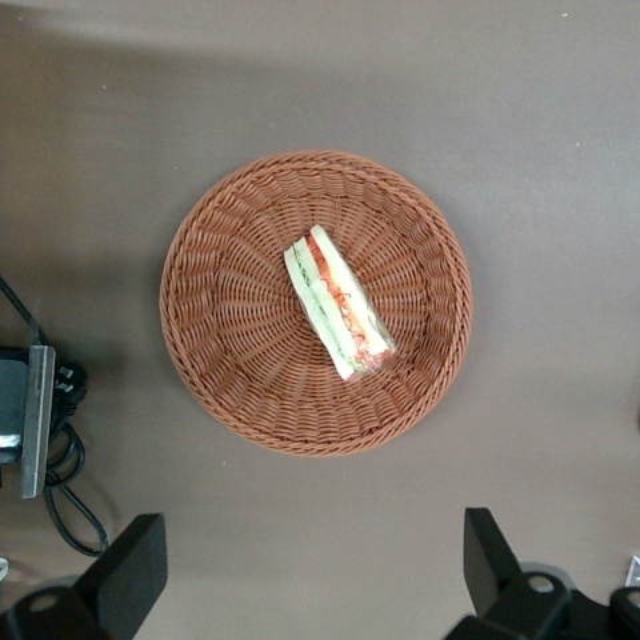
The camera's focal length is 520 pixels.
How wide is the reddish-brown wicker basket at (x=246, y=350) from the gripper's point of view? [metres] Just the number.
0.289
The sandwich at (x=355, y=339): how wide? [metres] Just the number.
0.055
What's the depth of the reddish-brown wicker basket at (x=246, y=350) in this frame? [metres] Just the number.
0.536
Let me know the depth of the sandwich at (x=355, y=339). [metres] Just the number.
0.447
